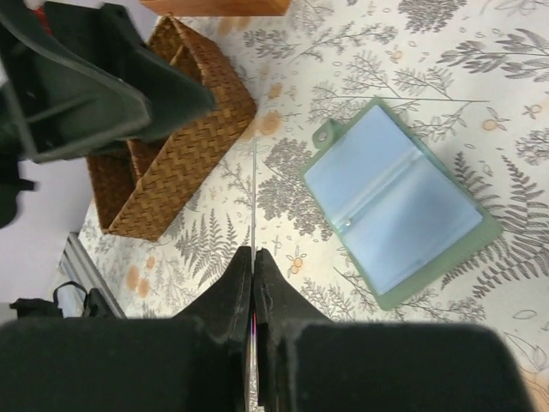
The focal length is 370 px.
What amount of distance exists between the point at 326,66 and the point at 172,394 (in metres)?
0.396

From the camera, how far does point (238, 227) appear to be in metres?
0.429

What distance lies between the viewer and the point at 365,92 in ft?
1.144

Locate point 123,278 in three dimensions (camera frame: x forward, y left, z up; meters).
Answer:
(0.586, 0.244, -0.117)

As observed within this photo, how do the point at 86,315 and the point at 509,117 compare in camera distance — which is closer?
the point at 509,117

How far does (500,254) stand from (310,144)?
0.195 metres

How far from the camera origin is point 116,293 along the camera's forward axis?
591 millimetres

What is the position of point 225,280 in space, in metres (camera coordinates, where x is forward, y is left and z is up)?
(0.105, 0.014, -0.021)

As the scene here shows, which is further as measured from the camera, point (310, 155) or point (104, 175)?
point (104, 175)

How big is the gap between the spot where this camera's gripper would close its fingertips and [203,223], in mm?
333

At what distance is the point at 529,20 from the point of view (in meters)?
0.270

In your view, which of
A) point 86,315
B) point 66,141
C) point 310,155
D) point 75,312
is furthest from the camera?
point 75,312

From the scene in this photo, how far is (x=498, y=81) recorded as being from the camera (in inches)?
10.82

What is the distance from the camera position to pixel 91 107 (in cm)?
19.7

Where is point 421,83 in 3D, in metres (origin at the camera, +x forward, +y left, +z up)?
(0.314, -0.121, 0.101)

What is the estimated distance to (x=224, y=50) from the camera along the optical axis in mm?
516

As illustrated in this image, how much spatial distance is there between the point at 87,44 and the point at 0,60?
6.3cm

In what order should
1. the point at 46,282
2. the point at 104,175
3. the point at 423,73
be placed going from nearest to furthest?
the point at 423,73
the point at 104,175
the point at 46,282

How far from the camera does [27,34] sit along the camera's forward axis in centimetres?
19.0

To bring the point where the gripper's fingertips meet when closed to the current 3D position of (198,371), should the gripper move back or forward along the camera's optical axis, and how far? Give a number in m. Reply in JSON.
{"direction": "back", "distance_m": 0.114}

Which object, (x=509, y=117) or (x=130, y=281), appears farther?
(x=130, y=281)

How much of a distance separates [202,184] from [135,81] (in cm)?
24.7

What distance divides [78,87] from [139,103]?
0.043m

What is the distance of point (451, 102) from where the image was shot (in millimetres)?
294

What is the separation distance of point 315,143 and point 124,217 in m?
0.274

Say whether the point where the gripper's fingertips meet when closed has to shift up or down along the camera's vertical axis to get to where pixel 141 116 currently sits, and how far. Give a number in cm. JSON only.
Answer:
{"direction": "up", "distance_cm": 6.5}

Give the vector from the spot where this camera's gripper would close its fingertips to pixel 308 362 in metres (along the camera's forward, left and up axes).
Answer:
(-0.118, -0.011, 0.007)
